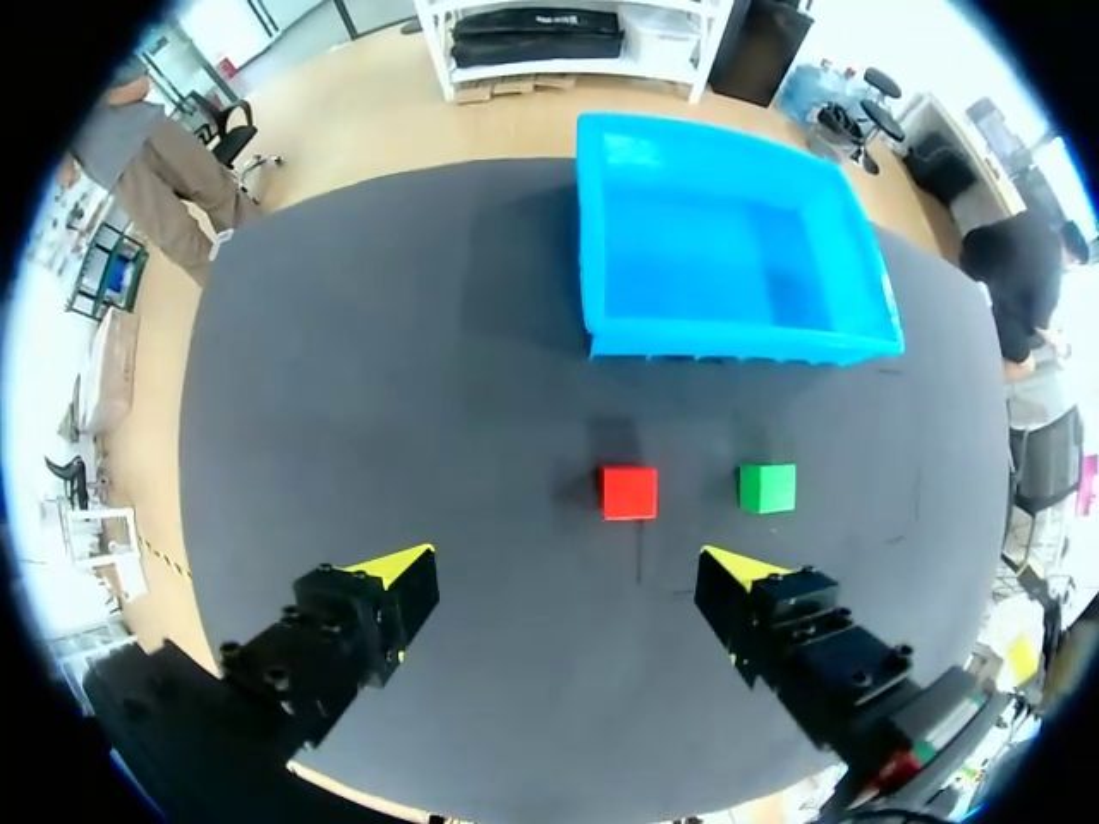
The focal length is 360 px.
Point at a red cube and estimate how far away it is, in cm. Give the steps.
Position in the image: (627, 491)
Edges: (628, 466), (628, 521)
Apparent span = 521 - 466 = 55 px
Physical span ~ 3.1 cm
Distance from the camera = focal length * physical span / apparent span = 360 * 3.1 / 55 = 20.3 cm
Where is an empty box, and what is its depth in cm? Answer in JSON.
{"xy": [722, 335], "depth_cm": 17.2}
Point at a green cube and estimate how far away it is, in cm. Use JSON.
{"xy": [768, 490], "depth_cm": 19.7}
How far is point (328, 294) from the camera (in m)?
0.24
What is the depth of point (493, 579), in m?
0.22
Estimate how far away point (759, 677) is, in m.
0.05
